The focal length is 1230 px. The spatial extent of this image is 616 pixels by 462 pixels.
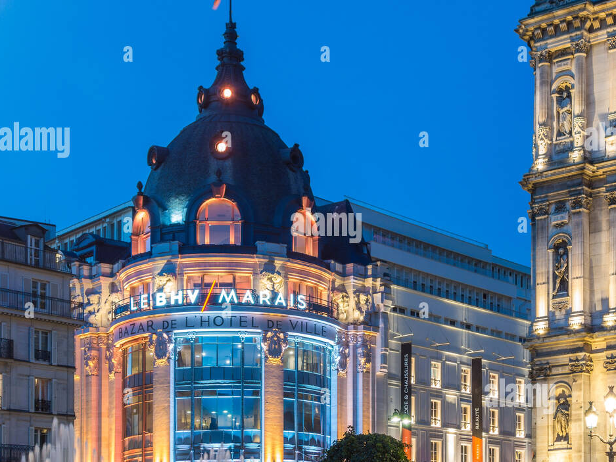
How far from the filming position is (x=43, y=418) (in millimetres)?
72650

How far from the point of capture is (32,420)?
237 ft

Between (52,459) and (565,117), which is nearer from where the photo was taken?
(565,117)

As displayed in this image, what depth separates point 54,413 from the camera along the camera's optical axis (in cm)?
7358

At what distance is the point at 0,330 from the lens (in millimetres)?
72043

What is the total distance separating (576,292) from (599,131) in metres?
7.10

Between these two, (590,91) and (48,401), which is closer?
(590,91)

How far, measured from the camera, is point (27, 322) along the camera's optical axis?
241ft

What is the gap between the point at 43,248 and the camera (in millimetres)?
76620

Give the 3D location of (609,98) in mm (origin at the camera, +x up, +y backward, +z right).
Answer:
(5723, -53130, 13071)

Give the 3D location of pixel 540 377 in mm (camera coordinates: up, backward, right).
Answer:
(-6300, -52521, 10002)

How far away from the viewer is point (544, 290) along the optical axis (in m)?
53.4

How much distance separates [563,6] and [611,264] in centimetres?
1168

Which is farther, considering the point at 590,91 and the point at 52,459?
the point at 52,459

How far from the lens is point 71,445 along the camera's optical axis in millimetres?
73342

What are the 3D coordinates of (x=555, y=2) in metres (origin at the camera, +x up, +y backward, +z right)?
(10.17, -54.66, 10.99)

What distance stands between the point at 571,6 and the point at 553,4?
1.10 metres

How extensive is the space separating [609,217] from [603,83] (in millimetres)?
5983

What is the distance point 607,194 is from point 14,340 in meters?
37.2

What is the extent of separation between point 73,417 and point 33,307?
23.7 feet

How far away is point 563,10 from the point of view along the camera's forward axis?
2126 inches
